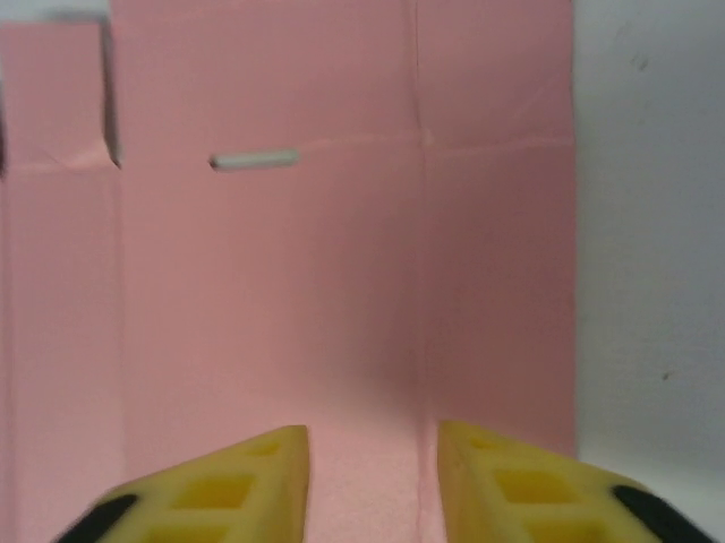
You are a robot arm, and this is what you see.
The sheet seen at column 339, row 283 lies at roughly 4.8 in from the camera.
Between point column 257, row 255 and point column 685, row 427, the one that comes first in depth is point column 685, row 427.
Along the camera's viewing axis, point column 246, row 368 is 5.1 in out.
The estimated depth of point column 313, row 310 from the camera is 4.9 in.
